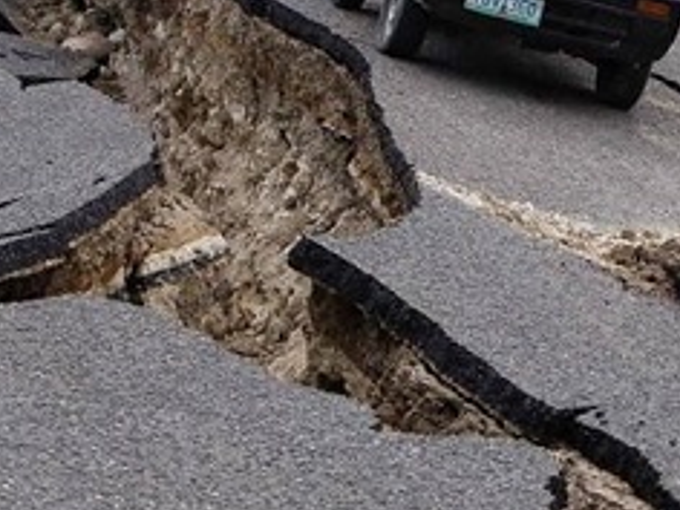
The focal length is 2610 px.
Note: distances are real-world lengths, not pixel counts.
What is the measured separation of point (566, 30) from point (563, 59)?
1.83m

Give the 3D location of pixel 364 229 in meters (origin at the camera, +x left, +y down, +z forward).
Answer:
(-0.13, -0.13, 13.51)

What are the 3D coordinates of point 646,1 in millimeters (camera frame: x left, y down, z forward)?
(-1876, -1551, 15853)

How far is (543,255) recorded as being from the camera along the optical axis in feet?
39.4

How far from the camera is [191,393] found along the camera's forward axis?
9875 mm

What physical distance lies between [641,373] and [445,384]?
30.6 inches

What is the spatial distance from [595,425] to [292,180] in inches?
234

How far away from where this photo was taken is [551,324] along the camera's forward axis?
1072 centimetres

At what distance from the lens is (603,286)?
11728 millimetres

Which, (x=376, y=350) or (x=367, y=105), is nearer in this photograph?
(x=376, y=350)

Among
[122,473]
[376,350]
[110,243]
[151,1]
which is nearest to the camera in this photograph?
[122,473]

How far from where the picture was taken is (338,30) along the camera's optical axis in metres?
16.2

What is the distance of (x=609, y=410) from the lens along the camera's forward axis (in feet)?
30.9

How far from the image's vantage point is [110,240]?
1326 centimetres

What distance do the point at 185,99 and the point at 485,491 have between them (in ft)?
28.5

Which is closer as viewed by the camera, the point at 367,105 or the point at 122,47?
the point at 367,105

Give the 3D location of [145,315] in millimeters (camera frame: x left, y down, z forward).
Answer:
(814, 253, 11024)

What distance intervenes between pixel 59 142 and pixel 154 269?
1.86 m

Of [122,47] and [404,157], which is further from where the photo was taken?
[122,47]

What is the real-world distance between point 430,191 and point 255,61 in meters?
3.92

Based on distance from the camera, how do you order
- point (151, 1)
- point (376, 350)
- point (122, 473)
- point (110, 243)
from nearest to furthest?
point (122, 473) < point (376, 350) < point (110, 243) < point (151, 1)

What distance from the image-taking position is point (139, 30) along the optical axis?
18664mm

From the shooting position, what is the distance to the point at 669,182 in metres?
14.9
